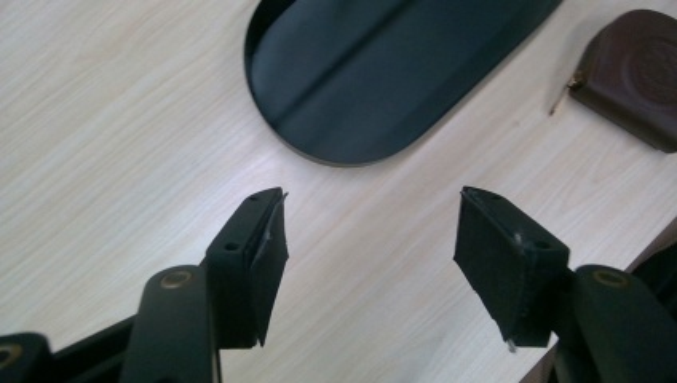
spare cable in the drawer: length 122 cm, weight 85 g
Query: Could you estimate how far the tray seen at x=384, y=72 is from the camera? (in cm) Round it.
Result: 28
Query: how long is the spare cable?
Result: 122 cm
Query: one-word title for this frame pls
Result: Tabletop
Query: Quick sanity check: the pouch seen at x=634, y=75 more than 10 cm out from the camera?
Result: yes
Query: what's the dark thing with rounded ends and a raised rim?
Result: a black tray
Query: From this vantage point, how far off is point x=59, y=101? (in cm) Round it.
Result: 26
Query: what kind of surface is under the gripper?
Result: It's a light, pale surface with a wood-grain pattern.
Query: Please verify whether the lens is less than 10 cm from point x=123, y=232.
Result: no
